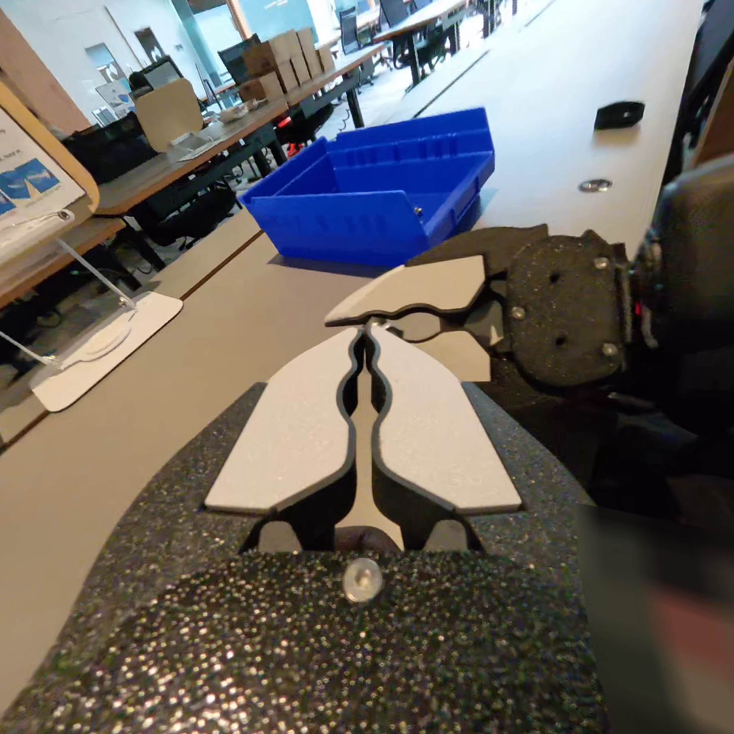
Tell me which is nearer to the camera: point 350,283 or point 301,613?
point 301,613

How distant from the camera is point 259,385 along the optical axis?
0.096m

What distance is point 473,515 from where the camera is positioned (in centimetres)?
6.4

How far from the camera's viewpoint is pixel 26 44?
4.205 m

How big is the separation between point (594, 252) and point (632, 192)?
13.15 inches

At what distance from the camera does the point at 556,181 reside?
0.434 m

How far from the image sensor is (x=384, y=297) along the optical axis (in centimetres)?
17.6

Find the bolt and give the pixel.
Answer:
(379,321)

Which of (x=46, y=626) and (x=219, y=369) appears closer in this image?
(x=46, y=626)

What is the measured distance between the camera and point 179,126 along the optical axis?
65.16 inches

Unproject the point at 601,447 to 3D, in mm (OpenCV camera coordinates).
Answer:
(152, 52, 215)

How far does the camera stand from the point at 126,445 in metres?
0.353

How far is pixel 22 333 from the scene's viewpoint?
1.633 meters

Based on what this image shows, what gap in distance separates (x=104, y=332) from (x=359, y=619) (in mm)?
643

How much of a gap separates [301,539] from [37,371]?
0.687 m

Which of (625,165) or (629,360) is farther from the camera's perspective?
(625,165)

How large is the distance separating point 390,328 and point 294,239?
0.371 metres

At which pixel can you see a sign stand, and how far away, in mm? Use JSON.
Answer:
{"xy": [103, 341], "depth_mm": 503}

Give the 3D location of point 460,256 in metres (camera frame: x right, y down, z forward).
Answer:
(0.048, -0.058, 0.168)
